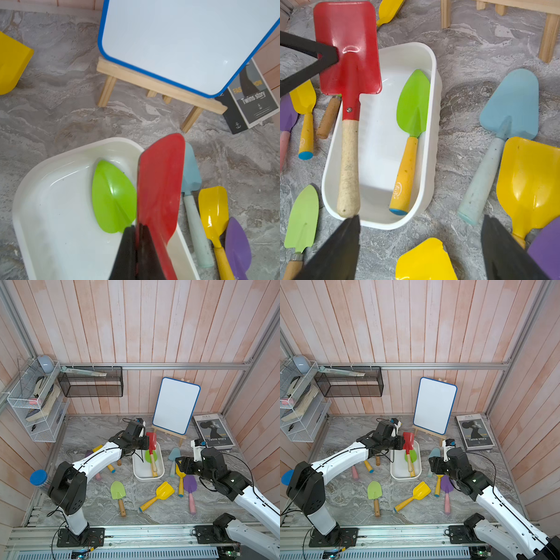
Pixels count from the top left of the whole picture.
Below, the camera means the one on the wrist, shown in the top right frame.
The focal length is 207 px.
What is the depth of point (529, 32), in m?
0.320
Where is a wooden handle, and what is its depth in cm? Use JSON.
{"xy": [349, 164], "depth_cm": 19.9}
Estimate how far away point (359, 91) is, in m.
0.229
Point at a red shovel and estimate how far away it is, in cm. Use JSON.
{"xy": [348, 56], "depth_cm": 22.4}
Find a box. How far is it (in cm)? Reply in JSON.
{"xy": [381, 158], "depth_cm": 35.0}
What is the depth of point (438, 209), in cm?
28.5
